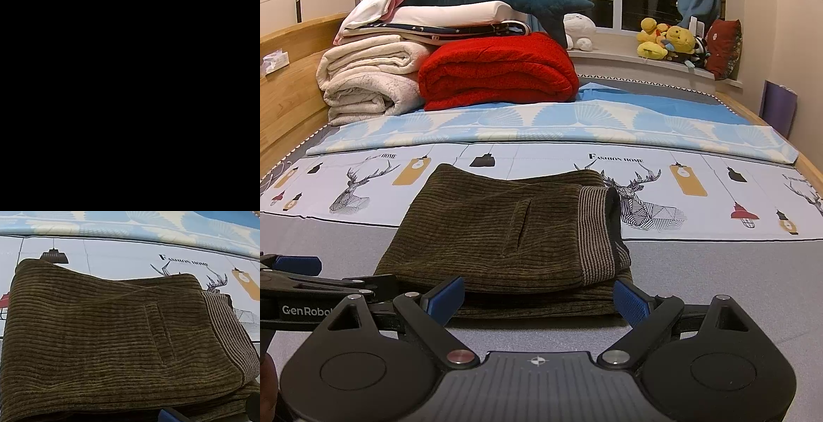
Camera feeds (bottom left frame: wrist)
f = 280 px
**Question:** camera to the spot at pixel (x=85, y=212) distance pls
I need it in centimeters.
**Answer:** 71.9 cm.

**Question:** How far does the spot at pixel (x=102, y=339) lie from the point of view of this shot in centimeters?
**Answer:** 31.1 cm.

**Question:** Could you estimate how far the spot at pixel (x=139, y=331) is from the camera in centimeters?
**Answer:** 33.0 cm.

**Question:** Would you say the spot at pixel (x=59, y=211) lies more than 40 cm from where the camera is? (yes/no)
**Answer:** Yes.

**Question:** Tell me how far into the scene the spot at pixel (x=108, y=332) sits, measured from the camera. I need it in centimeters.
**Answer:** 32.2 cm.

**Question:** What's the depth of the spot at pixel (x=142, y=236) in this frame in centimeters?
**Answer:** 65.8 cm.

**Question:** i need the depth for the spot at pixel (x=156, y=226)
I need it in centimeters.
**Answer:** 73.0 cm.

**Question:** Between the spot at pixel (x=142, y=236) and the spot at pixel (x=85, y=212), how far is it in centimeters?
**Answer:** 18.4 cm.

